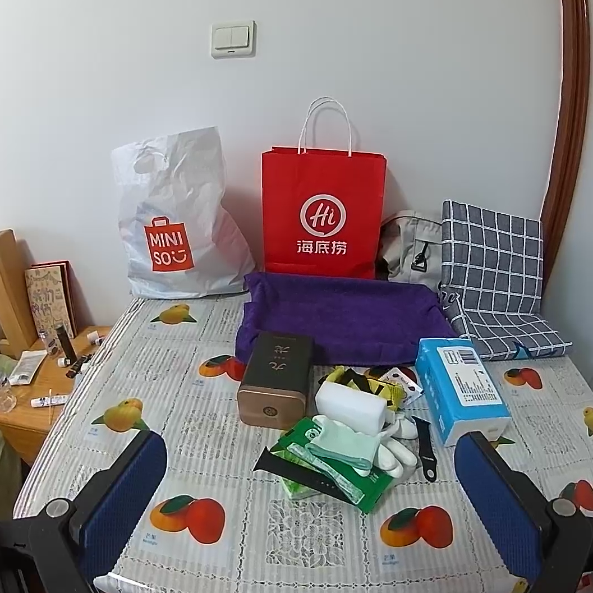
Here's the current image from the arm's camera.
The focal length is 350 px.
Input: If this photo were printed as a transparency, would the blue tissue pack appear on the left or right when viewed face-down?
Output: Left.
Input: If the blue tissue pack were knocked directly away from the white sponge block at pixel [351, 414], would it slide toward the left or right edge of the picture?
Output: Right.
